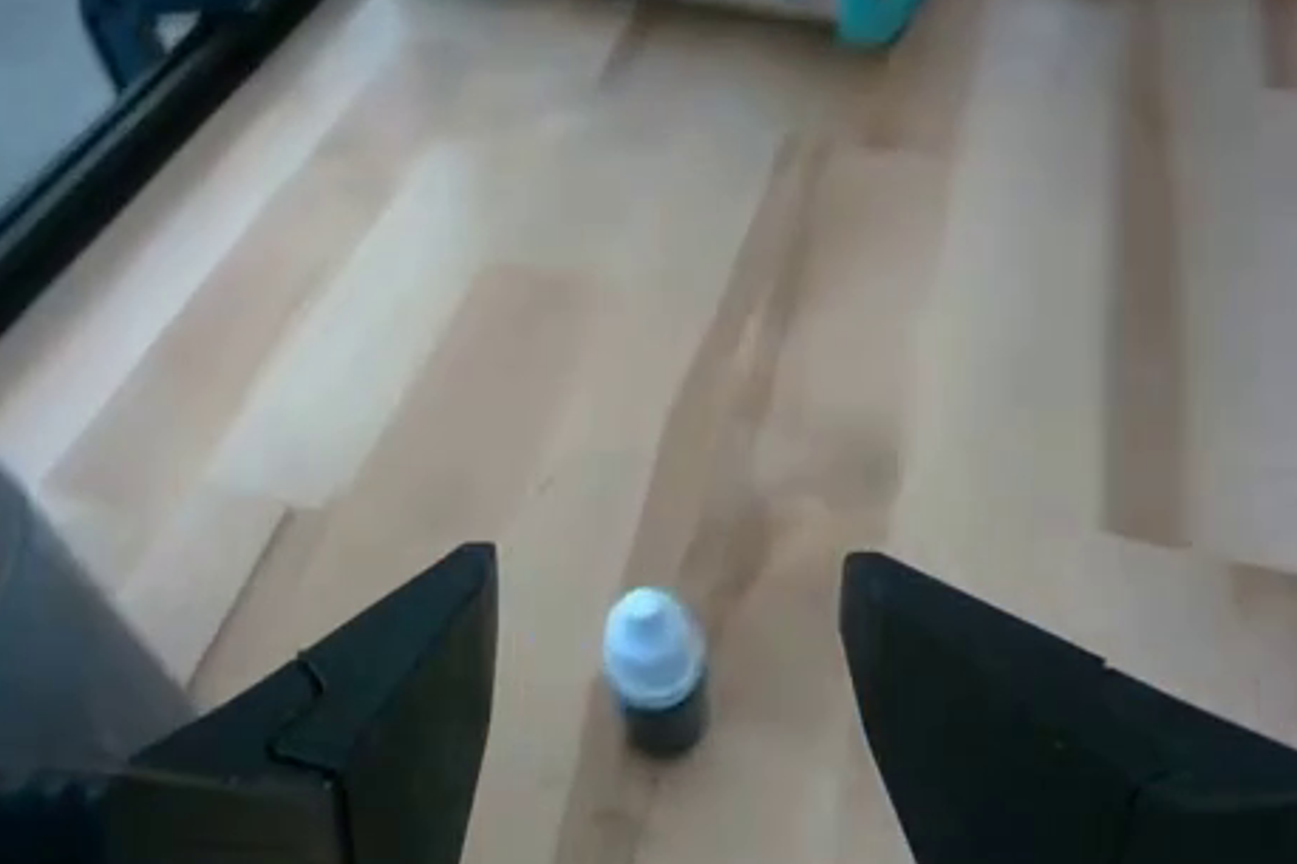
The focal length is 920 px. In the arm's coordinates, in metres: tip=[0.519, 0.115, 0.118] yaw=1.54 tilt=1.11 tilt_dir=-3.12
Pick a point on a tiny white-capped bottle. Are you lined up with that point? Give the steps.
Tiny white-capped bottle: pixel (655, 672)
Going straight down, the gripper lands at: (693, 855)
Gap right in the picture ≈ -0.005 m
Gap up in the picture ≈ 0.019 m
Picture right, in the arm's axes = (cos(yaw), sin(yaw)) = (cos(1.54), sin(1.54)) = (0.031, 1.000)
Picture up, in the arm's axes = (-sin(yaw), cos(yaw)) = (-1.000, 0.031)
Move = gap right * picture right + gap up * picture up = -0.005 * (0.031, 1.000) + 0.019 * (-1.000, 0.031) = (-0.019, -0.004) m
Goal = tip + move = (0.519, 0.115) + (-0.019, -0.004) = (0.500, 0.111) m
Distance to move = sqrt((-0.019)^2 + (-0.004)^2) = 0.019 m
Lined up (within 0.02 m)? 0.019 < 0.02, so yes
